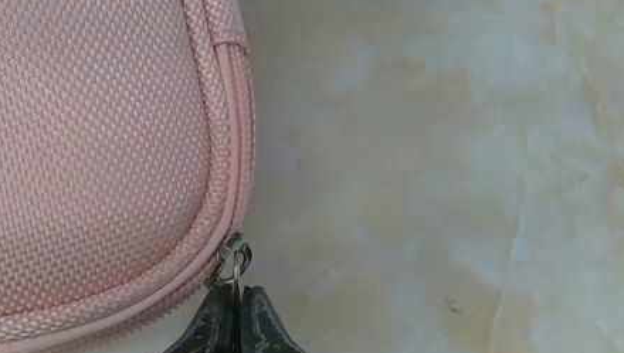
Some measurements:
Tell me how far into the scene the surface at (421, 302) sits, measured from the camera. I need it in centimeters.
around 23.0 cm
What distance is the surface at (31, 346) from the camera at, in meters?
around 0.113 m
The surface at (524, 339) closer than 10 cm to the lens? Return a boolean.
false
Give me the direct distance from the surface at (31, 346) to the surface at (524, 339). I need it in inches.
around 7.4 in
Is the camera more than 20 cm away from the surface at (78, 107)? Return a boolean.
false
